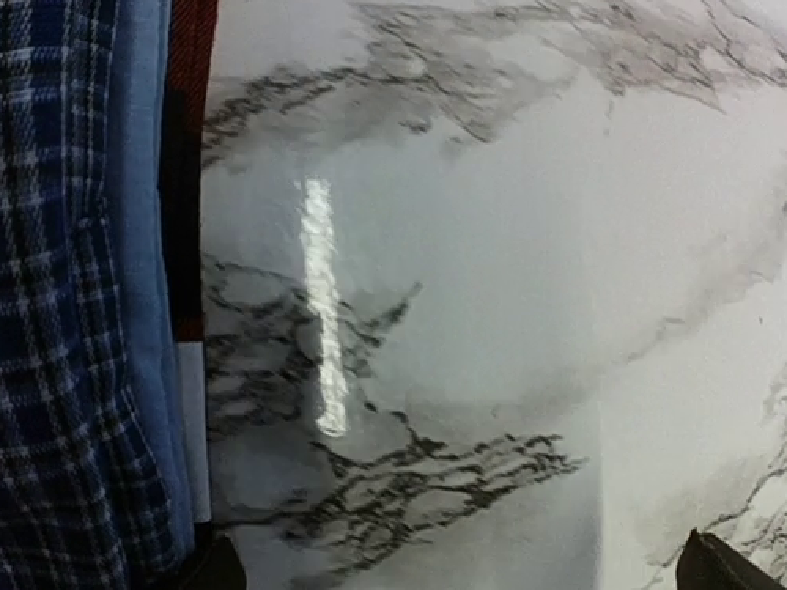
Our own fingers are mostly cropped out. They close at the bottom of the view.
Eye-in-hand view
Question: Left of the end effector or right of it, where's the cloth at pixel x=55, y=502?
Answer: left

